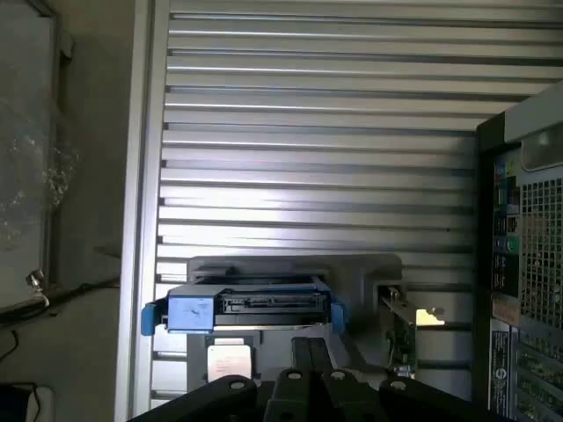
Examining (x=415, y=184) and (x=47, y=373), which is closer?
(x=415, y=184)

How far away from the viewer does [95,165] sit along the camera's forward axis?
1219 mm

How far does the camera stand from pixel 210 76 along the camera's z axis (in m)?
0.370

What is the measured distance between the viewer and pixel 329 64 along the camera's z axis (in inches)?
14.47

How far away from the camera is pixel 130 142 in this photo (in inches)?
14.45

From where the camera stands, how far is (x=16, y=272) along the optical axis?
1070 mm

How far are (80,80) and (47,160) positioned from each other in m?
0.334

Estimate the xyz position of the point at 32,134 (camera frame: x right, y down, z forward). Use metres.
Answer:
(-0.790, -0.259, 1.091)

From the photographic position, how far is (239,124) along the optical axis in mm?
368

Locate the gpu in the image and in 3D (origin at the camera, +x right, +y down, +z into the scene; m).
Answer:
(400,330), at (0.105, 0.101, 0.302)

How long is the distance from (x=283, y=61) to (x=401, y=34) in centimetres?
12.9

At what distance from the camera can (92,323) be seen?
3.991 ft

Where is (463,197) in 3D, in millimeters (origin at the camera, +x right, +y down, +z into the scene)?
(191, -19, 361)

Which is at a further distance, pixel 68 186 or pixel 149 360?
pixel 68 186

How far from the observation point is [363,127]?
1.201ft

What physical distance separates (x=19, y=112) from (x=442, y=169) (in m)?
1.247

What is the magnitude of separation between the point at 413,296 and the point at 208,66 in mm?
326

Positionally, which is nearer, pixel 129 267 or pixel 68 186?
pixel 129 267
